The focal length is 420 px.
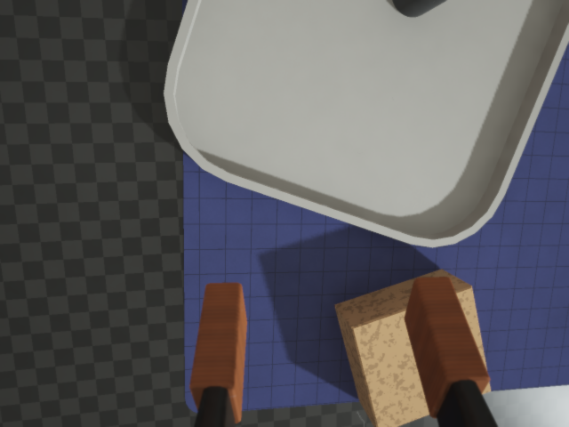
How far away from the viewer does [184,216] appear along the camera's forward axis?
0.210 metres

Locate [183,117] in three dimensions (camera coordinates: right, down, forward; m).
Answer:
(-0.047, -0.045, 0.199)

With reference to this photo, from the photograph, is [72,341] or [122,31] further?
[72,341]

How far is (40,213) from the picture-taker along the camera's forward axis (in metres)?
0.199

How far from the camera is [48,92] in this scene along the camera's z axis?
0.190 meters

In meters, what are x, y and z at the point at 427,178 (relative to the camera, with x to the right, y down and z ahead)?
(0.076, -0.019, 0.226)

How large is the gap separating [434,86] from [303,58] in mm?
70

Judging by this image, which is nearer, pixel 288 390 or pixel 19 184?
pixel 19 184

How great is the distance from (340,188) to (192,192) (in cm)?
7.4

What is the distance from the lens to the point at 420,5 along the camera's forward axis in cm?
19.2

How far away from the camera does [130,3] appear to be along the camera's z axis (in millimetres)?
190

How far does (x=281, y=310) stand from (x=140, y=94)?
129 millimetres

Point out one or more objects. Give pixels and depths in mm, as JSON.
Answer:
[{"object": "box", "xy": [391, 350], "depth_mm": 210}]

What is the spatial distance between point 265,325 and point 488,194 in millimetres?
139

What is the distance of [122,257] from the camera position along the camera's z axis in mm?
209

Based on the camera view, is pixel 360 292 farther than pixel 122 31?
Yes

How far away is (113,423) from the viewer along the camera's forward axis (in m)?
0.223

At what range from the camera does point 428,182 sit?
22.6cm
